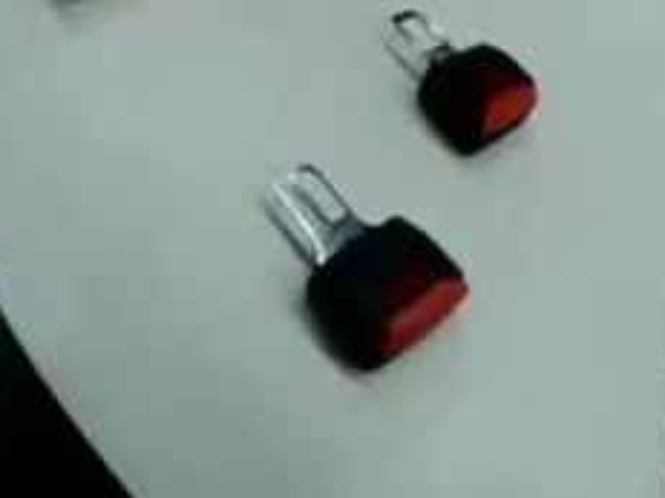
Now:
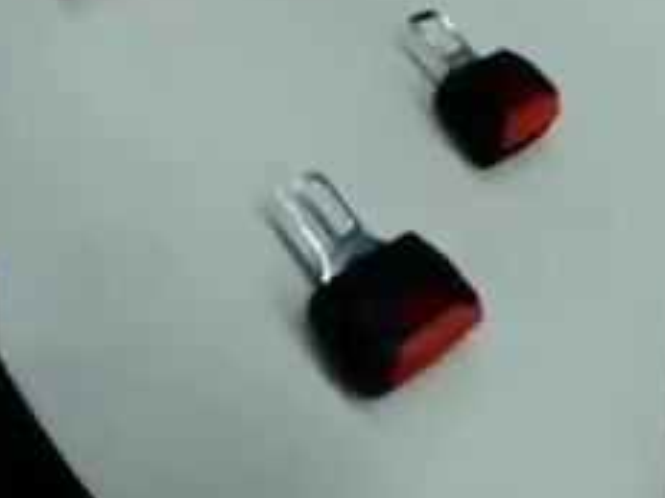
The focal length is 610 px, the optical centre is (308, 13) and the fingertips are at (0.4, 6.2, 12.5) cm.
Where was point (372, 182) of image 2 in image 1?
[359, 172]
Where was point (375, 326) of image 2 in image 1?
[370, 306]
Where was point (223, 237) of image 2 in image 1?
[222, 231]
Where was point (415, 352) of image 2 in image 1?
[406, 326]
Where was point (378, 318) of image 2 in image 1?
[372, 299]
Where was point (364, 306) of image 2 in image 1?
[355, 285]
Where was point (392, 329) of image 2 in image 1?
[383, 306]
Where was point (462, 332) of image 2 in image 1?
[449, 306]
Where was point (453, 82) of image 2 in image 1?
[434, 76]
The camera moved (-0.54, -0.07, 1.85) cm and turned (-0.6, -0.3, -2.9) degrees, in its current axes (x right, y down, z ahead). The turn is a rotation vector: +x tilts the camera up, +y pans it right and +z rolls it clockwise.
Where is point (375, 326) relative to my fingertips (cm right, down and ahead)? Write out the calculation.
In image 1: (370, 306)
Lens distortion: too large to triangulate
Depth: about 18.4 cm
Right of the camera: about 2.2 cm
Down from the camera: about 10.5 cm
From the fingertips = (right, down, depth) - fingertips = (2.2, 10.5, 18.4) - (0.4, 6.2, 12.5) = (1.8, 4.3, 5.9) cm
Is that point where the fingertips would close? no
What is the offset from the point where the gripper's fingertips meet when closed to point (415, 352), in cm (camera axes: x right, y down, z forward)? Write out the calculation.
In image 1: (406, 326)
Lens distortion: too large to triangulate
Depth: about 18.1 cm
Right of the camera: about 3.6 cm
Down from the camera: about 11.5 cm
From the fingertips = (right, down, depth) - fingertips = (3.6, 11.5, 18.1) - (0.4, 6.2, 12.5) = (3.2, 5.3, 5.6) cm
Is that point where the fingertips would close? no
